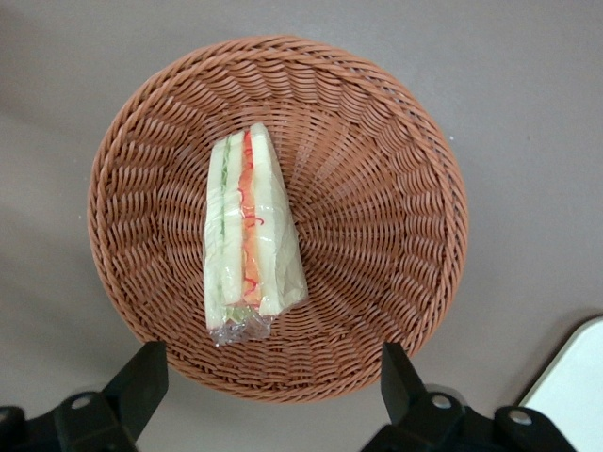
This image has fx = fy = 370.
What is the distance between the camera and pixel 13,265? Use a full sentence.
The distance from the camera to pixel 13,265 is 0.363 metres.
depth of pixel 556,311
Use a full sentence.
The depth at pixel 556,311 is 0.338 metres.
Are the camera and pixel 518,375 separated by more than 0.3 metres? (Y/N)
Y
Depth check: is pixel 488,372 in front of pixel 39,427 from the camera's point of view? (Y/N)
N
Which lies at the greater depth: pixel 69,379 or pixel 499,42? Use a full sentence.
In this photo, of pixel 69,379 and pixel 499,42, the more distant one is pixel 69,379.
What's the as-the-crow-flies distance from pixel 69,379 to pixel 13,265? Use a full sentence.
The distance separating pixel 69,379 and pixel 13,265 is roughly 0.137 metres.
